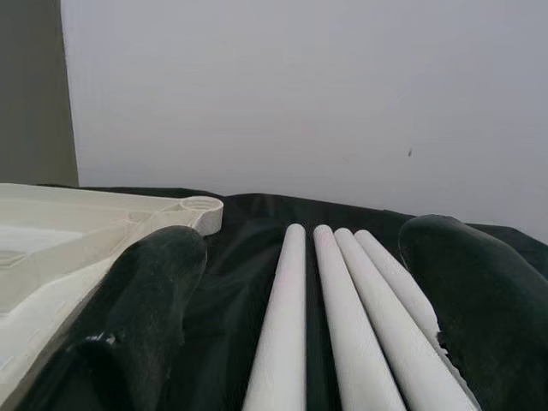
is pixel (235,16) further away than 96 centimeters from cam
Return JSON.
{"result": false}

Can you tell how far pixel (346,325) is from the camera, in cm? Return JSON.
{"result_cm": 21.6}

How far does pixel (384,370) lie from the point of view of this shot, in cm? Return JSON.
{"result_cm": 18.3}

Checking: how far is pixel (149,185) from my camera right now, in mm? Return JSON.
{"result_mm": 556}

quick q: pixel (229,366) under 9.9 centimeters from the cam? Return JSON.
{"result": false}

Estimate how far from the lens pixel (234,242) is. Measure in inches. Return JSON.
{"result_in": 14.9}

